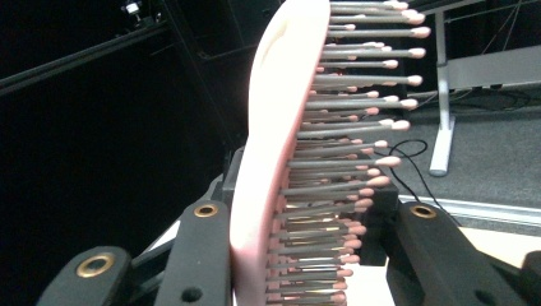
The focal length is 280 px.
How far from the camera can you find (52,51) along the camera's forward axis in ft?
3.010

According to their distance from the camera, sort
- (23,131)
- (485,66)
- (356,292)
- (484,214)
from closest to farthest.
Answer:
(356,292)
(23,131)
(484,214)
(485,66)

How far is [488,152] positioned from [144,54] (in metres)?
1.579

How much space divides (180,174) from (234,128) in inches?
14.27

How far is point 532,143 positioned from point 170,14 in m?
1.671

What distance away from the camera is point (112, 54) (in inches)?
41.35

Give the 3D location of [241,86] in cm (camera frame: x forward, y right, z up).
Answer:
(144.4, -14.3, 35.1)

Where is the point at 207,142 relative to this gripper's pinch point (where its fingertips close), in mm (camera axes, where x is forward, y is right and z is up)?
(1358, -337, 68)

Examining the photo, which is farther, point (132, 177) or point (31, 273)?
point (132, 177)

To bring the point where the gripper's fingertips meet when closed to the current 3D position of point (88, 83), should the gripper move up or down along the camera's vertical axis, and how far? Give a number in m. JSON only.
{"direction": "up", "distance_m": 0.259}

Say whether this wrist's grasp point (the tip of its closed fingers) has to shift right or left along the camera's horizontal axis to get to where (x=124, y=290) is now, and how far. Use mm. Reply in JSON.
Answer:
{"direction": "left", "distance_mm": 38}

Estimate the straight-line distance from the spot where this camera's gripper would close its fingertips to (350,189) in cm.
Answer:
4.1

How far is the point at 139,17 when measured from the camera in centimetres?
115.9

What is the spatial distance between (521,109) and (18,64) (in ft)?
7.056

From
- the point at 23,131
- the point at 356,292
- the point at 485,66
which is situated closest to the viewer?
the point at 356,292

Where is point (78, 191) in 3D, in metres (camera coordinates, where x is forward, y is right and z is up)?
(0.964, -0.669, -0.135)

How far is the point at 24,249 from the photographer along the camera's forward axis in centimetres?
84.0

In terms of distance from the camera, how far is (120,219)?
3.571 ft

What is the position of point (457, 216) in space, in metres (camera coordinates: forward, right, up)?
(1.041, 0.713, -0.238)

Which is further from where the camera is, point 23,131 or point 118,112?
point 118,112

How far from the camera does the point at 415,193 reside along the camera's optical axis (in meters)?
1.197

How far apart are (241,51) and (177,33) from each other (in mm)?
289

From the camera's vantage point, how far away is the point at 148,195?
1192 millimetres

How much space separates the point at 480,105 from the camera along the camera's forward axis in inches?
61.15

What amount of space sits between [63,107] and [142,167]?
0.361m

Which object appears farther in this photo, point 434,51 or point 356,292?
point 434,51

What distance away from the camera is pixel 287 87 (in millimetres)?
62
